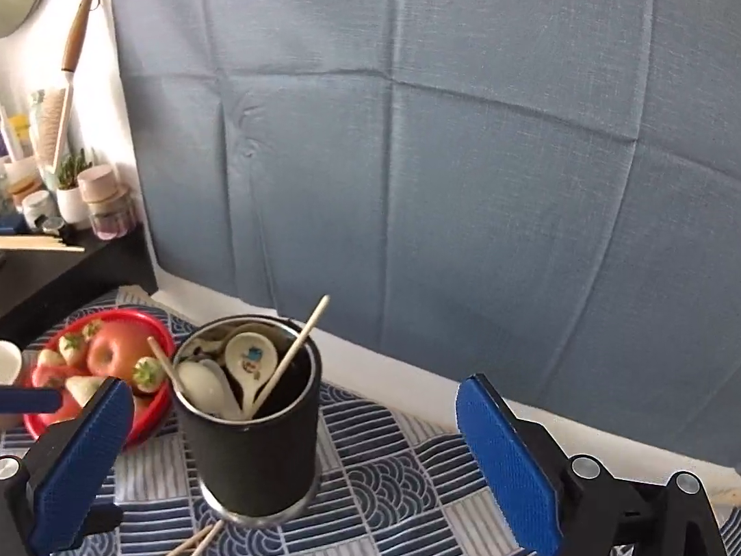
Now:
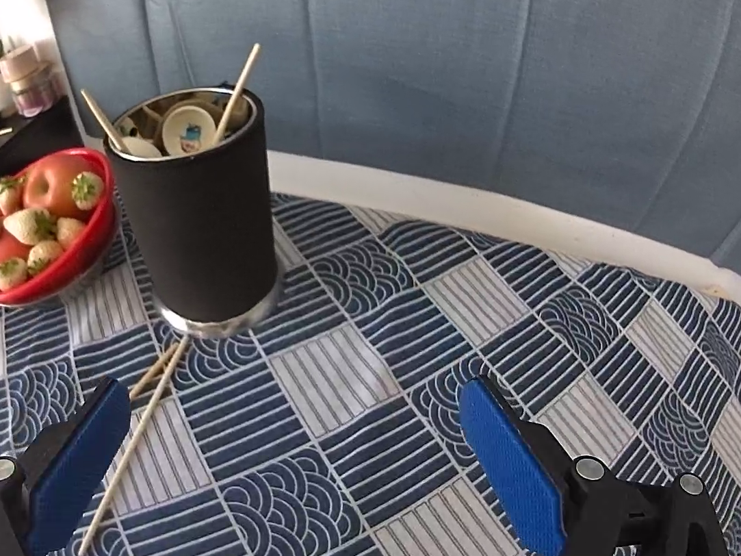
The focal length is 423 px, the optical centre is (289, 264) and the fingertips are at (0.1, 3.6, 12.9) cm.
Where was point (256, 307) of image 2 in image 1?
[287, 509]
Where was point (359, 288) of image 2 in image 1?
[385, 503]
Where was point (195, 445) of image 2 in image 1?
out of view
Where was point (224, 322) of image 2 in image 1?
[256, 517]
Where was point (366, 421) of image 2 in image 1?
out of view
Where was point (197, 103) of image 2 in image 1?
[262, 331]
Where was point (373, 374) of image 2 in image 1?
out of view
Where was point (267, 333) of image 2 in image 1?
[293, 533]
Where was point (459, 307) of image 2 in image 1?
[471, 531]
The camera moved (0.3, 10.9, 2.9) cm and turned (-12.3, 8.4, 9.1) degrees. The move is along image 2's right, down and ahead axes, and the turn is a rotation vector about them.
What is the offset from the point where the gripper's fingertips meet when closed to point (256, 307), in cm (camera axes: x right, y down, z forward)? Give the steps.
In image 1: (287, 509)
Lens distortion: too large to triangulate
Depth by eye ≈ 33.4 cm
Right of the camera = (x - centre x) × depth / focal length = (256 - 289) × 33.4 / 423 = -2.6 cm
Down from the camera = (y - centre y) × depth / focal length = (307 - 264) × 33.4 / 423 = 3.4 cm
From the fingertips = (right, down, depth) - fingertips = (-2.6, 3.4, 33.4) - (0.1, 3.6, 12.9) = (-2.7, -0.2, 20.5) cm
Would the fingertips close on that exact spot? no
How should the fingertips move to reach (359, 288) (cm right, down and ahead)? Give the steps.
In image 1: (385, 503)
Lens distortion: too large to triangulate
Depth by eye ≈ 35.6 cm
Right of the camera = (x - centre x) × depth / focal length = (359 - 289) × 35.6 / 423 = 5.9 cm
Down from the camera = (y - centre y) × depth / focal length = (288 - 264) × 35.6 / 423 = 2.0 cm
From the fingertips = (right, down, depth) - fingertips = (5.9, 2.0, 35.6) - (0.1, 3.6, 12.9) = (5.8, -1.6, 22.7) cm
Would the fingertips close on that exact spot? no
